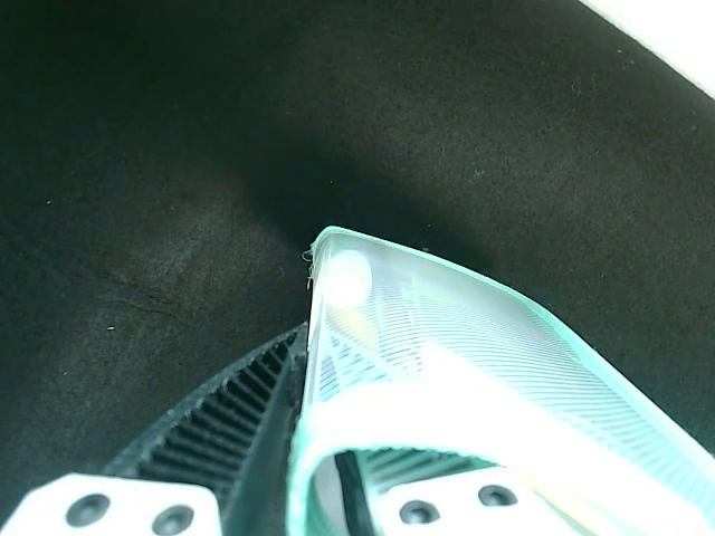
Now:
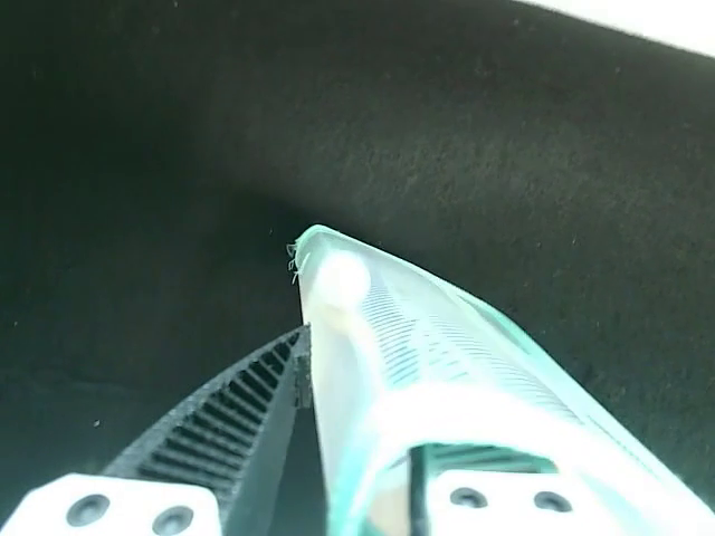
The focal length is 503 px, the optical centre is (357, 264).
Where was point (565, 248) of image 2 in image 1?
[706, 328]
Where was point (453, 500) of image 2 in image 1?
on the gripper
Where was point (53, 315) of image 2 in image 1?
[170, 199]
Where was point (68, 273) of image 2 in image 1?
[204, 159]
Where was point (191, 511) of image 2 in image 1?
on the gripper
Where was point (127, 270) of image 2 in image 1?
[268, 182]
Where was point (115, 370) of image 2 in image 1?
[217, 282]
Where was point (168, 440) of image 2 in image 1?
on the gripper
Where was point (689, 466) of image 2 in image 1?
out of view
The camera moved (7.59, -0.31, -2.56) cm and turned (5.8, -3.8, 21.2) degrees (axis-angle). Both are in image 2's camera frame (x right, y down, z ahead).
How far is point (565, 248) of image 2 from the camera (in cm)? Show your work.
In image 1: (706, 328)
Lens distortion: small
Corrected for the turn = (706, 328) rotated by (-5.8, 3.8, -21.2) degrees = (768, 238)
Parallax in x = 768 − 565 = 203 px
Pixels from centre = 768 − 357 = 411 px
Depth = (focal length × move right − pixels from centre × move ahead) ÷ parallax = (503 × 7.59 − 411 × (-2.56)) ÷ 203 = (3817.77 − (-1052.16)) ÷ 203 = 4869.93 ÷ 203 = 24.0 cm
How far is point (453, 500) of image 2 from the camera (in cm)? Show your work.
In image 1: it moves with the camera, so can't triangulate
Estimated depth ≈ 7.2 cm
